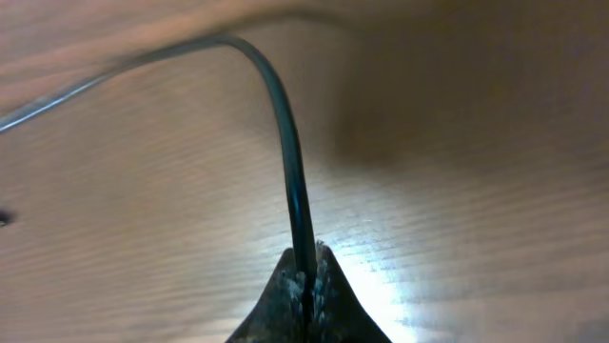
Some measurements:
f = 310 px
Of the point at (150, 273) and the point at (576, 138), the one farther from the camera is the point at (150, 273).
Measured from the camera, the point at (428, 249) is fifteen centimetres away.
The point at (589, 164) lies at a distance from the point at (245, 30) of about seventeen centimetres.
The distance between the lens and the point at (383, 56) is fifteen centimetres.
